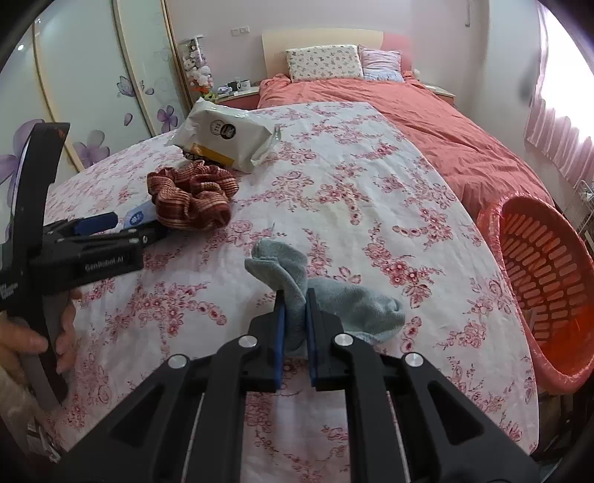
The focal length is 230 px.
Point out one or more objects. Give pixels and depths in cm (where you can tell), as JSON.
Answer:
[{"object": "floral sheet", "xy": [353, 193], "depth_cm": 20.5}, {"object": "pale blue-grey sock", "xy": [316, 297]}]

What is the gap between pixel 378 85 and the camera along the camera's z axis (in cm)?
148.9

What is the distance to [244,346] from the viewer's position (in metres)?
0.069

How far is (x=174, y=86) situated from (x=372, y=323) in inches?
98.53

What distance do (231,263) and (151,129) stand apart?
188.0 centimetres

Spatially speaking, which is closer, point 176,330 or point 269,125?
point 176,330

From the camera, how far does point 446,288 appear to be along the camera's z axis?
0.134 metres

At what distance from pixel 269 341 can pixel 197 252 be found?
128mm

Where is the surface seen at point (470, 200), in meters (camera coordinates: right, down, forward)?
(0.568, -0.139, 0.571)

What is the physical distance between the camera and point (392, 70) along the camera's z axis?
1603mm

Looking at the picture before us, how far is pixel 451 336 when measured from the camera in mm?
113

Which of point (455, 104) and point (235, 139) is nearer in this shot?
point (235, 139)

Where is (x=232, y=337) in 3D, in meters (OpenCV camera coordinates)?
(-0.039, 0.059, 0.130)

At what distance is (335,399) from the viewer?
102mm

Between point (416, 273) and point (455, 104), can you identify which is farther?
point (455, 104)

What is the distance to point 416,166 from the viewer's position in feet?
0.756

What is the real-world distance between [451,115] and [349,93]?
736mm

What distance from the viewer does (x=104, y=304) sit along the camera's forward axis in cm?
14.9
